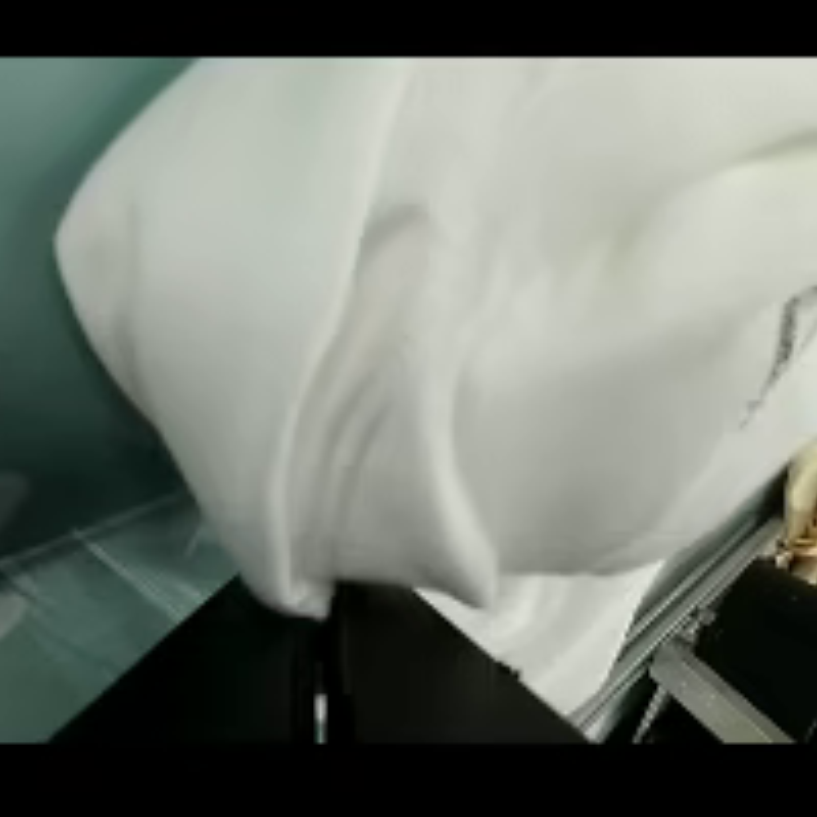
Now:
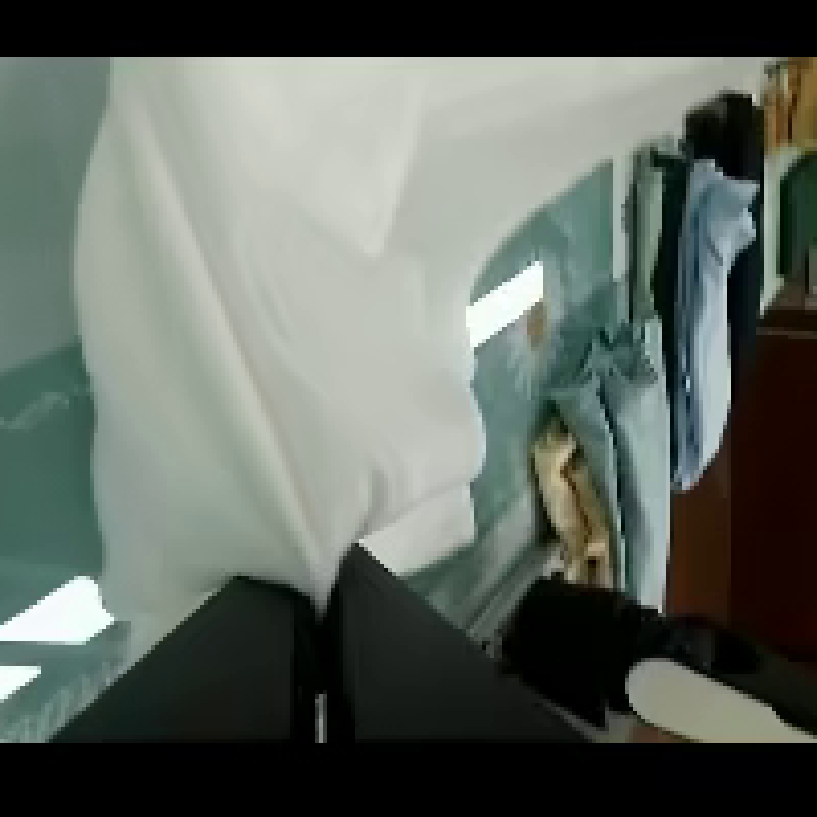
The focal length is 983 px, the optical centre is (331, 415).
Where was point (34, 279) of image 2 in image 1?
out of view
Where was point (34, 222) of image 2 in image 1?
out of view
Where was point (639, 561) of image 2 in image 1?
out of view
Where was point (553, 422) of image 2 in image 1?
out of view
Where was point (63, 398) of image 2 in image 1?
out of view
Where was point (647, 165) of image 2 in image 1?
out of view
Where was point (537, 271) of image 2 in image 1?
out of view
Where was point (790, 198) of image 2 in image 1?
out of view
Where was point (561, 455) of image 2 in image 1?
out of view
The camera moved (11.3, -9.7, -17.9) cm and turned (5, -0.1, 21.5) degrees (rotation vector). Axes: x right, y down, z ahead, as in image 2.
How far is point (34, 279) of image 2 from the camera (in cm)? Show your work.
In image 1: out of view, so can't triangulate
Depth ≈ 34.8 cm
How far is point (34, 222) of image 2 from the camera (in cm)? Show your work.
In image 1: out of view, so can't triangulate
Depth ≈ 34.5 cm
